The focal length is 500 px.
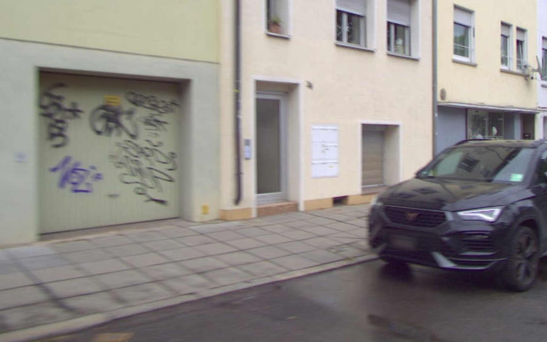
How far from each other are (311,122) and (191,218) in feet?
9.92

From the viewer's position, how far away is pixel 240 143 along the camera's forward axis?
8.51m

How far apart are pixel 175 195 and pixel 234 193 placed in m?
1.00

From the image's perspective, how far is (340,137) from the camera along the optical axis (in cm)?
1031

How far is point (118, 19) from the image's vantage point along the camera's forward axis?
7267mm

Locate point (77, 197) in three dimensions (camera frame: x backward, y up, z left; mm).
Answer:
(-7420, -364, 2895)

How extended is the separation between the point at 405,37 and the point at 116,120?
7.77 metres

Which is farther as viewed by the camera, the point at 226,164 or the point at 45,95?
the point at 226,164

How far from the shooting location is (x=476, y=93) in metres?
14.3

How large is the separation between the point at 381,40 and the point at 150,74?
5.72 meters

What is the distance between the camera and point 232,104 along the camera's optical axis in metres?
8.50

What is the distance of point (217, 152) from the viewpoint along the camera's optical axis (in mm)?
8539

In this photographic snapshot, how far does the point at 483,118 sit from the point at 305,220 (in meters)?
9.77

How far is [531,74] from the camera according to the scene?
1682 cm

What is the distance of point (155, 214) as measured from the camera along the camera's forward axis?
324 inches

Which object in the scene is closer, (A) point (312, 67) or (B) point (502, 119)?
(A) point (312, 67)

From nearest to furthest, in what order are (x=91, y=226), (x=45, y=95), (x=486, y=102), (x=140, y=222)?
(x=45, y=95)
(x=91, y=226)
(x=140, y=222)
(x=486, y=102)

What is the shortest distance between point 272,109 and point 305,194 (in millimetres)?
1851

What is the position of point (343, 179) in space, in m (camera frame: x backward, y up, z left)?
(-10.39, -0.17, -1.45)

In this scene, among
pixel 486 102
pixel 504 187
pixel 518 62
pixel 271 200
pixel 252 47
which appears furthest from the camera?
pixel 518 62

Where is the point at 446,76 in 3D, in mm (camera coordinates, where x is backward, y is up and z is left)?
(-13172, 2448, -4638)

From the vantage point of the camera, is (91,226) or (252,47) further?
(252,47)

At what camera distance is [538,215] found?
5.41 metres
